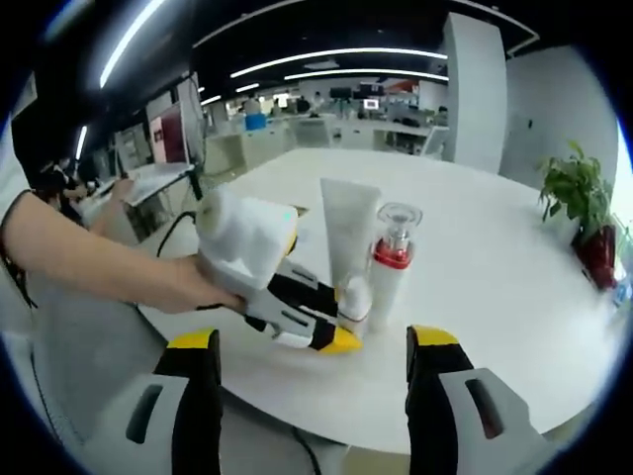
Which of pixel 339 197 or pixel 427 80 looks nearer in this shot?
pixel 339 197

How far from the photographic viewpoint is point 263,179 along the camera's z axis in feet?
2.587

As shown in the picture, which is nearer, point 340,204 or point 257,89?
point 340,204

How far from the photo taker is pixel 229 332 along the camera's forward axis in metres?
0.267

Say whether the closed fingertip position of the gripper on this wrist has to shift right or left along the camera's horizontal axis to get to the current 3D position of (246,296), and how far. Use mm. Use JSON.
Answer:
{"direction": "left", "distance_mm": 64}

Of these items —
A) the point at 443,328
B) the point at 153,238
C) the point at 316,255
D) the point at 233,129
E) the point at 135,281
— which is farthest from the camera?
the point at 233,129

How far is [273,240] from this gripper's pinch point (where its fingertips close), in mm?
68

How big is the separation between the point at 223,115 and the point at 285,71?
1856 millimetres

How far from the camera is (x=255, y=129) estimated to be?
277.0 centimetres

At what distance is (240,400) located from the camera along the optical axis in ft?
0.609

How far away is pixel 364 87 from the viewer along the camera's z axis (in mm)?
3794

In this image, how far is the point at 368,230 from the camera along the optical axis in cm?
19.1

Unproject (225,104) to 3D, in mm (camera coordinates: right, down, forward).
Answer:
(-2177, -3317, 4066)

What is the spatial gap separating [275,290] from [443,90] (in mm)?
5494

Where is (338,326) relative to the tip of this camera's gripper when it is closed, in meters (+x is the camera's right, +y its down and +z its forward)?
(0.014, 0.032, 0.068)

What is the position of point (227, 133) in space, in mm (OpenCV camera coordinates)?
(-1400, -1735, 2929)

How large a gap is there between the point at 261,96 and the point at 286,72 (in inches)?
33.88

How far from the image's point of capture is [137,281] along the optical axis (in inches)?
5.22

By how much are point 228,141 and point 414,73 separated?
429.0 cm

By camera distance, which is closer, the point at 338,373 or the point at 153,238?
the point at 338,373

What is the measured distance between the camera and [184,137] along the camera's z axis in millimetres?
544

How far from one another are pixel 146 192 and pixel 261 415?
2.230ft

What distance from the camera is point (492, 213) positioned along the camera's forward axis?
47.3cm

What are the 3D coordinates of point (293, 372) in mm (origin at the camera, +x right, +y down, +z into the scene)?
(-24, 164, 218)

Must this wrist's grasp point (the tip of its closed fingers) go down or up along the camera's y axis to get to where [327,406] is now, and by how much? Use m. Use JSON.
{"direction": "down", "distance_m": 0.133}

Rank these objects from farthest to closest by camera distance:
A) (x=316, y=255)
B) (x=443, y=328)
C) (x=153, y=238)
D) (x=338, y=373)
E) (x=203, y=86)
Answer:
(x=203, y=86), (x=153, y=238), (x=316, y=255), (x=443, y=328), (x=338, y=373)

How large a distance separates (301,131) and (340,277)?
2.145 metres
